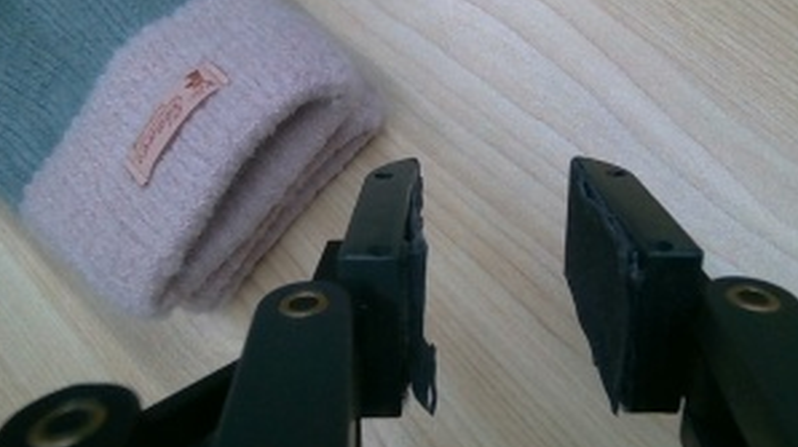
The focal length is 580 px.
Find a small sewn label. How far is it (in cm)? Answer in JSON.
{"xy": [204, 78], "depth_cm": 13.8}
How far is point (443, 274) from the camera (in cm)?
16.2
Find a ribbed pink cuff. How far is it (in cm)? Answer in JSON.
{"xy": [164, 239], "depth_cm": 13.1}
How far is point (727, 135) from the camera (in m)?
0.171
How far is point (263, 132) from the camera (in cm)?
13.5
